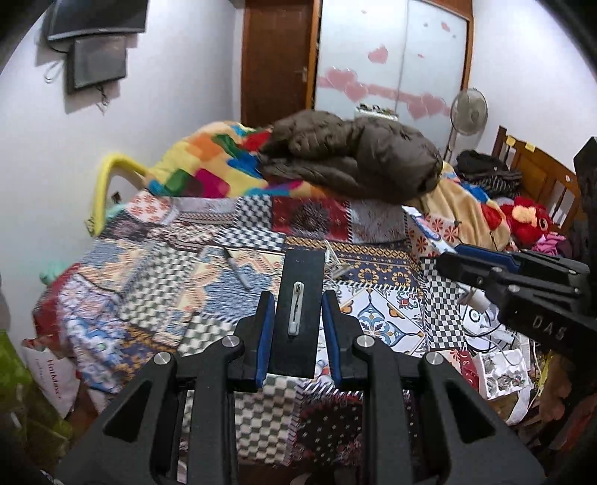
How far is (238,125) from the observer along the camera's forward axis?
1.02 m

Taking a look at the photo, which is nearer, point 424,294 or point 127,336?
point 127,336

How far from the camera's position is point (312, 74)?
1.68 metres

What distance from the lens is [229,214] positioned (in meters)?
0.63

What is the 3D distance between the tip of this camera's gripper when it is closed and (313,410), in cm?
24.7

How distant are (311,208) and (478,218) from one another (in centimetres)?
55.6

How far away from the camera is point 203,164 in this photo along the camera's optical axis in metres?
0.70

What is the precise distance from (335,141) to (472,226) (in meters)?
0.51

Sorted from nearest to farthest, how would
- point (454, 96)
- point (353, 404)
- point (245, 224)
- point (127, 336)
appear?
point (353, 404), point (127, 336), point (245, 224), point (454, 96)

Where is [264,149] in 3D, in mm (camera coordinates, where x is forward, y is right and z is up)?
(719, -115, 304)

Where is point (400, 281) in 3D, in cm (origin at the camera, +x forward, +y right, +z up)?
(42.5, 20.3, -8.3)

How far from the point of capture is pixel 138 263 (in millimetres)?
397

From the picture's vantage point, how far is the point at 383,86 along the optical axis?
1.66m

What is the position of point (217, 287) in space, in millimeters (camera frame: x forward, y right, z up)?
(399, -150, -86)

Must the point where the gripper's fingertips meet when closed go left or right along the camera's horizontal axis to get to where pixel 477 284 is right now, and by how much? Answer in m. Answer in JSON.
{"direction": "right", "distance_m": 0.109}

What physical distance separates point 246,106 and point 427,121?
2.12m

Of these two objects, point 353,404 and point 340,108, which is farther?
point 340,108

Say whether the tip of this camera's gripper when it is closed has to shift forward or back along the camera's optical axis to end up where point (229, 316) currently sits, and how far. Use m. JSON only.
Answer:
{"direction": "forward", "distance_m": 0.221}

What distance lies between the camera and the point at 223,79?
2015 mm

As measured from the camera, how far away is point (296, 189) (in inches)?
23.01

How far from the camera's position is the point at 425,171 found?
0.42 metres

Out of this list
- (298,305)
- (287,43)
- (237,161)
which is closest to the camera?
(298,305)

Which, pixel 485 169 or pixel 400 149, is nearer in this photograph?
pixel 400 149

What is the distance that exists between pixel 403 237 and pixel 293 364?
0.52m

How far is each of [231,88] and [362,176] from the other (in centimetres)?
263.3

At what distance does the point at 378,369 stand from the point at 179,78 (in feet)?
6.80

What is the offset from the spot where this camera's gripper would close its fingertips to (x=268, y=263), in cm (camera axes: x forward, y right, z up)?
(32.0, -6.1, -1.0)
